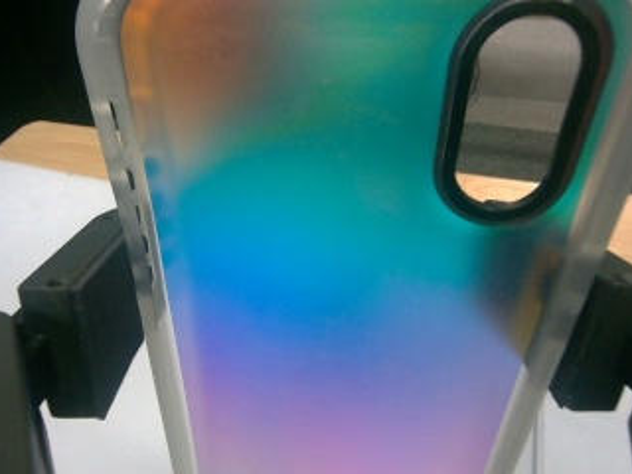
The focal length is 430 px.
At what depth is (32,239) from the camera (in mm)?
393

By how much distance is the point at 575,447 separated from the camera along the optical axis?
224 millimetres

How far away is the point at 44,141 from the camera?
54.0cm

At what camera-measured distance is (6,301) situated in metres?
0.346

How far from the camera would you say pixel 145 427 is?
0.262m

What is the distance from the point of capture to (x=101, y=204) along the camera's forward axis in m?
0.413

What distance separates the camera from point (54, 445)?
261 millimetres

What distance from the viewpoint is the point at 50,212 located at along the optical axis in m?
0.418

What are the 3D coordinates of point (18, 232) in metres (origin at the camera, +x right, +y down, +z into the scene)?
(-0.295, -0.005, 0.404)

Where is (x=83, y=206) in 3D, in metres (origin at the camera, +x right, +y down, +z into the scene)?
(-0.234, -0.031, 0.416)
